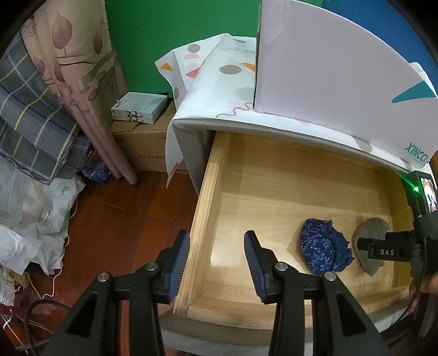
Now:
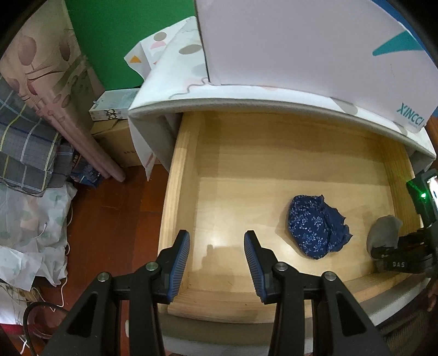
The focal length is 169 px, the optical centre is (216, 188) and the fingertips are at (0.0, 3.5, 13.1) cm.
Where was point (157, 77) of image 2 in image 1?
[201, 92]
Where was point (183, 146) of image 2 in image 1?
[216, 161]
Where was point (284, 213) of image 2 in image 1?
[296, 234]
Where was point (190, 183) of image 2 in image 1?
[217, 197]
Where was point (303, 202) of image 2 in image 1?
[315, 225]
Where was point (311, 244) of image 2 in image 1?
[318, 263]
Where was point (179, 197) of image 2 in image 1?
[210, 209]
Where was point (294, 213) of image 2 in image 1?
[307, 234]
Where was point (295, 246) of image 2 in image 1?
[303, 264]
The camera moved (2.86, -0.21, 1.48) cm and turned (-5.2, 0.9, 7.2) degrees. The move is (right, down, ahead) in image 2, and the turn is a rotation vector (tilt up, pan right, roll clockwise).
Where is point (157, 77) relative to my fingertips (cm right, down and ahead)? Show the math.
Same point in image 1: (201, 92)
Lens distortion: too large to triangulate
Estimated depth ≈ 13.9 cm
Right of the camera ≈ -6.0 cm
Down from the camera ≈ -11.4 cm
From the fingertips = (right, down, depth) - fingertips = (-6.0, -11.4, 13.9) - (0.0, 3.5, 13.1) = (-6.0, -14.9, 0.8) cm
Between the fingers? no
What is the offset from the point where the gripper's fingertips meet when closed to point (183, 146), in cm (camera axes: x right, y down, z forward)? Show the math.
Same point in image 1: (216, 161)
Lens distortion: small
With the camera's turn undone = (216, 161) rotated by (5.2, -0.9, -7.2) degrees = (209, 145)
Parallax in x = 209 - 183 = 26 px
Pixels from centre = 209 - 216 = -7 px
Depth = (focal length * move right - pixels from centre * move ahead) / parallax = (169 * 2.86 - (-7) * 1.48) / 26 = (483.34 - (-10.36)) / 26 = 493.7 / 26 = 19.0 cm
Right of the camera ≈ -3.9 cm
Down from the camera ≈ -4.9 cm
From the fingertips = (right, down, depth) - fingertips = (-3.9, -4.9, 19.0) - (0.0, 3.5, 13.1) = (-3.9, -8.4, 5.9) cm
Between the fingers? no
